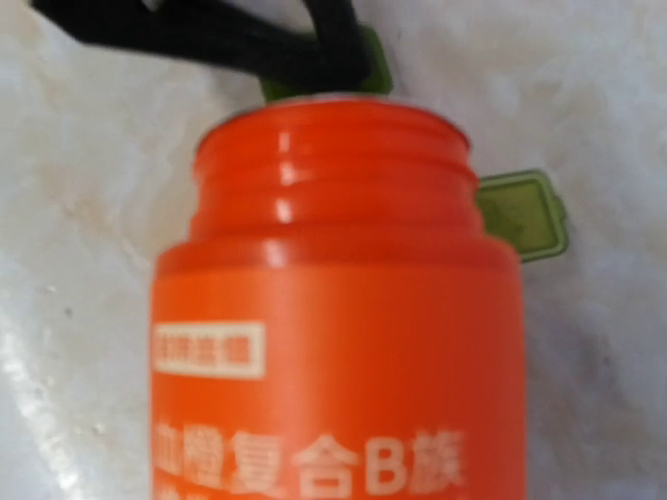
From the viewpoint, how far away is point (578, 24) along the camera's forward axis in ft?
0.674

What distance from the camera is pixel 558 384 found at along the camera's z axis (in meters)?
0.169

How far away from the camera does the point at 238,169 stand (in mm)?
62

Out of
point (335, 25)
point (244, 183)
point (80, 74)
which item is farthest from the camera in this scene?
point (80, 74)

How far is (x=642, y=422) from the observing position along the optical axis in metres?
0.167

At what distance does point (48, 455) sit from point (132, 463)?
28 mm

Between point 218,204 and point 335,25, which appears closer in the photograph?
point 218,204

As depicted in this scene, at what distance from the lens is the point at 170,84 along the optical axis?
0.602ft

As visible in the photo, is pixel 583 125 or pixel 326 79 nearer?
pixel 326 79

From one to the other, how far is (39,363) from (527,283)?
16.5 centimetres

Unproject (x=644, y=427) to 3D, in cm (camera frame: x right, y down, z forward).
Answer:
(11.2, 6.3, 16.7)

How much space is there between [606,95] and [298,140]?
18.9 cm

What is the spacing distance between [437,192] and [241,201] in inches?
0.89

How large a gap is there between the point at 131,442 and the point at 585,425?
14.9 centimetres

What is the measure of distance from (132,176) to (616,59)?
0.200 metres

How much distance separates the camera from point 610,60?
20.3cm

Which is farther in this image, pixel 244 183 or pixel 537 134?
pixel 537 134

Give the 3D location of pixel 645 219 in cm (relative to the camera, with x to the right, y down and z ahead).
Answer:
(12.2, -1.2, 18.6)

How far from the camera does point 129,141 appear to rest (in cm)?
17.7

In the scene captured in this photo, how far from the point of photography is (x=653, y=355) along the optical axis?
0.174 m

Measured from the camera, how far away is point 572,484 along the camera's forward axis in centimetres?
16.1

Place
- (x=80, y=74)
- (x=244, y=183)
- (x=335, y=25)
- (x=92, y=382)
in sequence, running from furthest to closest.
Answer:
(x=80, y=74) > (x=92, y=382) > (x=335, y=25) > (x=244, y=183)

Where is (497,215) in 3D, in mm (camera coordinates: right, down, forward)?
(52, -11, 160)
